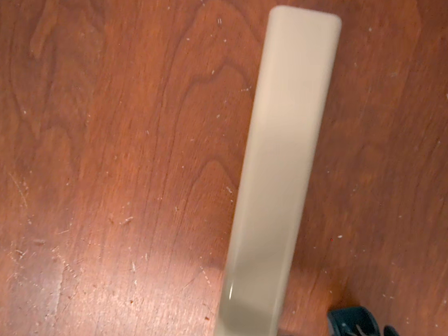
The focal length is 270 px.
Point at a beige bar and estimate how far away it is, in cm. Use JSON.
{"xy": [302, 33], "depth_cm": 9.9}
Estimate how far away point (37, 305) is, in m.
0.156
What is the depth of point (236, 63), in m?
0.140
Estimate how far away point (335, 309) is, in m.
0.147
